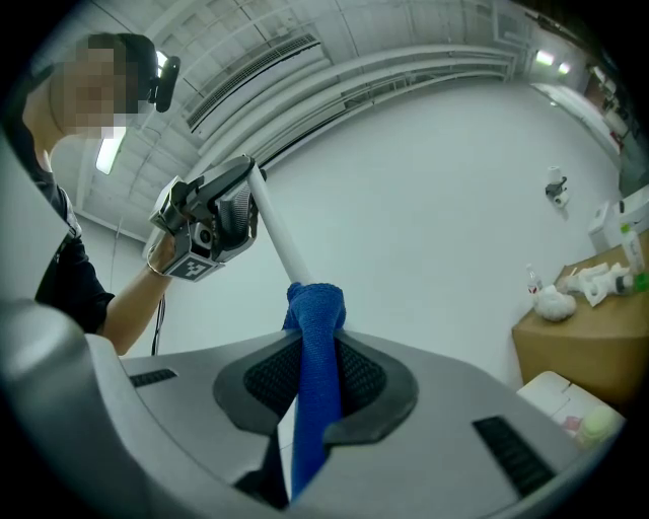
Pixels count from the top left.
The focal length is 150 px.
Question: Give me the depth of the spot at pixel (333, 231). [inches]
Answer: 35.7 in

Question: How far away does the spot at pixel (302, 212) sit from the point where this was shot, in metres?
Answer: 1.054 m

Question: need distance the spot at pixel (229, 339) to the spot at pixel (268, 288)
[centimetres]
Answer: 55.6 cm

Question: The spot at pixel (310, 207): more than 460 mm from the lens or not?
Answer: yes

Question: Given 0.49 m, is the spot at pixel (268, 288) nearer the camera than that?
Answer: no

